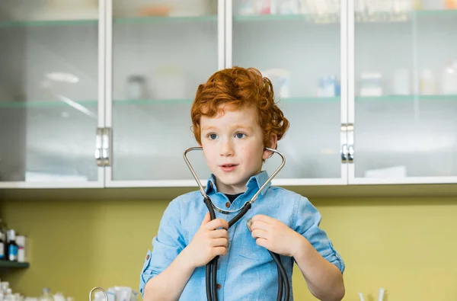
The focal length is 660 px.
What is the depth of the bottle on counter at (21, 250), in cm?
272.7
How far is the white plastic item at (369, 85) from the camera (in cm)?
238.1
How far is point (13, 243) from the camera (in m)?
2.670
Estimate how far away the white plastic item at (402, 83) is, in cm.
239.1
